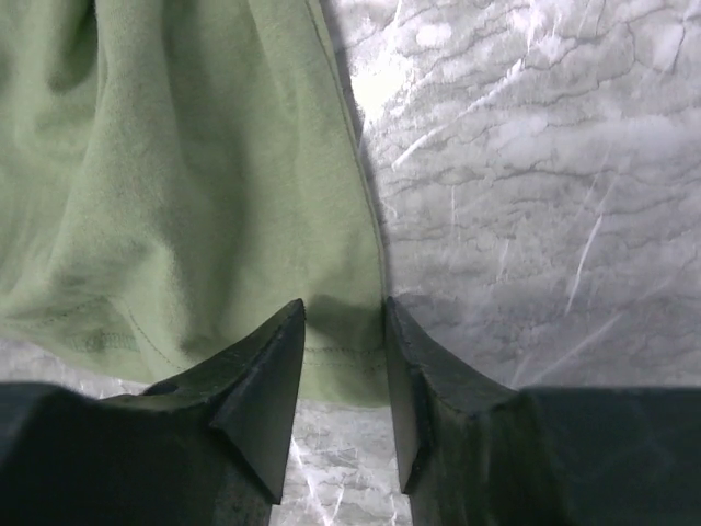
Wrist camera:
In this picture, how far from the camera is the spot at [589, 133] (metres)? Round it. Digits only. 0.12
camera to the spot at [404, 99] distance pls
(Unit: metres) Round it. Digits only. 0.13
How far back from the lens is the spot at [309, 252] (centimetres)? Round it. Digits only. 15
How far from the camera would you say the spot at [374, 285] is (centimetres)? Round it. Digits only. 15
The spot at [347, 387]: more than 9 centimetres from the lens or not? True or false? True
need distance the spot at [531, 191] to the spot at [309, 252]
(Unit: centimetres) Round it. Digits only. 7
